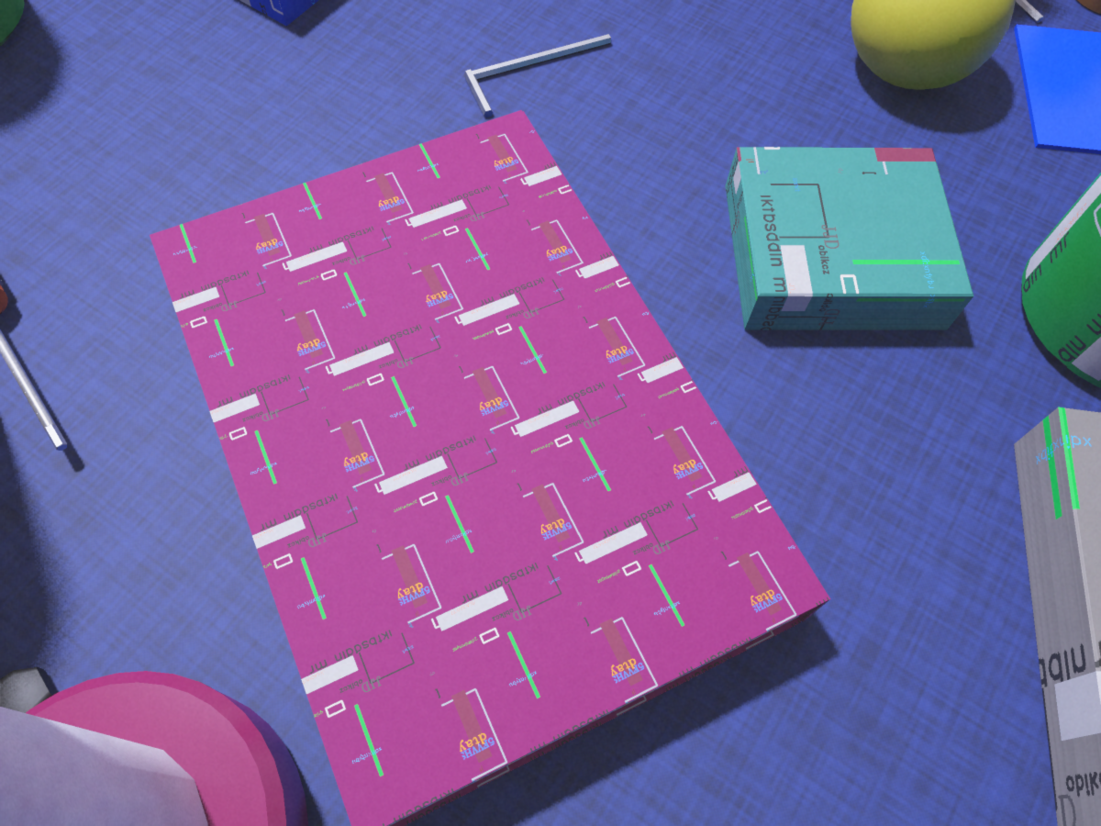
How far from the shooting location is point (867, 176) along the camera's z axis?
36.2 centimetres

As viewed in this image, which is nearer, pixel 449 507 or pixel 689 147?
pixel 449 507

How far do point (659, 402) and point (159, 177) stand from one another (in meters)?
0.251

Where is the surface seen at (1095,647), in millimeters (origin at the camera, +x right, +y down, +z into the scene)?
(169, 73, 268)

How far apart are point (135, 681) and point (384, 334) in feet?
0.458

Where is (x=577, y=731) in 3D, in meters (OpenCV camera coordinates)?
(0.009, 0.105, 0.284)

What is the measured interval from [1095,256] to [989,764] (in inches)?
7.20

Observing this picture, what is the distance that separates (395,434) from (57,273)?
0.589 feet

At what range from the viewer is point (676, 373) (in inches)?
12.31

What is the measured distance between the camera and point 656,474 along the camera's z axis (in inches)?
11.61

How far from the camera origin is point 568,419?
0.304 metres

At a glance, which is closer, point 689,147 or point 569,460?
point 569,460

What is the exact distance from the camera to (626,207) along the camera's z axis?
1.263ft

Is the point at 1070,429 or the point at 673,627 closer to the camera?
the point at 673,627

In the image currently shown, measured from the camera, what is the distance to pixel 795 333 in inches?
14.05

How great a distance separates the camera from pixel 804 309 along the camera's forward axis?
13.52 inches

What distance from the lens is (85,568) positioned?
0.307 m
